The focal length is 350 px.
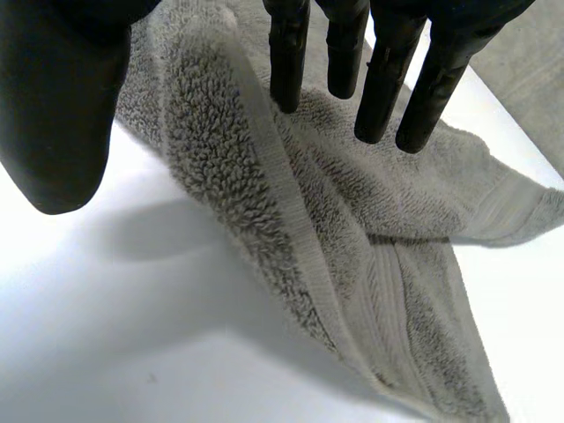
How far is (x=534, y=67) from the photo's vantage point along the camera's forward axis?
22.15 inches

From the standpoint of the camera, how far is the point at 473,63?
629 mm

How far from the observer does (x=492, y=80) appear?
61.2 cm

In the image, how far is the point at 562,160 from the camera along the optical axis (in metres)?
0.550

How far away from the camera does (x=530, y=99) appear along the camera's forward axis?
57.3 cm

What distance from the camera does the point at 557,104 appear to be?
0.547 m

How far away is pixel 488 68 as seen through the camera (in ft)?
2.012

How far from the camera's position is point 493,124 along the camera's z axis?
528mm

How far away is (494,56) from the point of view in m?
0.604
